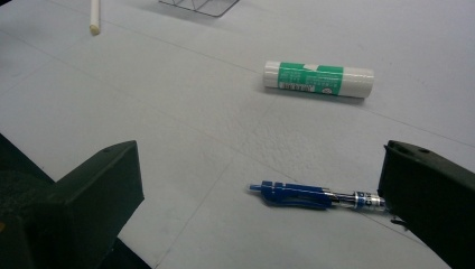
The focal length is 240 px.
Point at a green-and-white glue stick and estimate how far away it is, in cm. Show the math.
Pixel: (318, 79)
Edge pixels: (263, 74), (372, 84)
Size in pixels = √((372 - 263)² + (84 - 74)²) = 109 px
True size ≈ 9.8 cm
Depth = focal length · true size / size in pixels = 240 · 9.8 / 109 = 21.6 cm
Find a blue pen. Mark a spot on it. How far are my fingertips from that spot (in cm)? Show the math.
Where the fingertips would meet: pixel (256, 148), depth ≈ 11.2 cm
Blue pen: pixel (297, 194), depth ≈ 18.0 cm
Forward = object depth - fingertip depth = 18.0 - 11.2 = 6.8 cm
Right of the fingertips ≈ 3.6 cm
Down from the fingertips ≈ 3.8 cm
Straight-line distance = √(forward² + right² + down²) = √(6.8² + 3.6² + 3.8²) = 8.6 cm
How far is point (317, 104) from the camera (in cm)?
23.3
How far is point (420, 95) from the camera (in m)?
0.22
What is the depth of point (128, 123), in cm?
25.2
